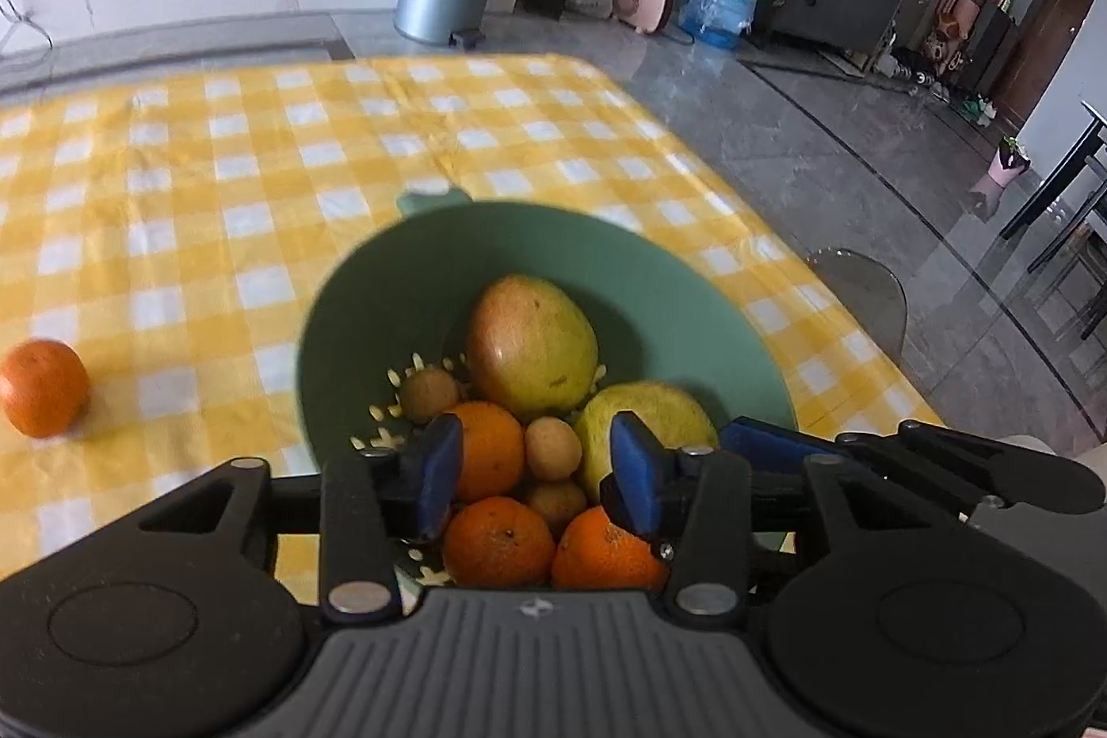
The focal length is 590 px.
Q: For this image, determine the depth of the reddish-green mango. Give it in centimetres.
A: approximately 25 centimetres
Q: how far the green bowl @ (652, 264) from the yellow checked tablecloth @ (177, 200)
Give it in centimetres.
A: approximately 29 centimetres
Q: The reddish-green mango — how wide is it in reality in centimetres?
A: approximately 6 centimetres
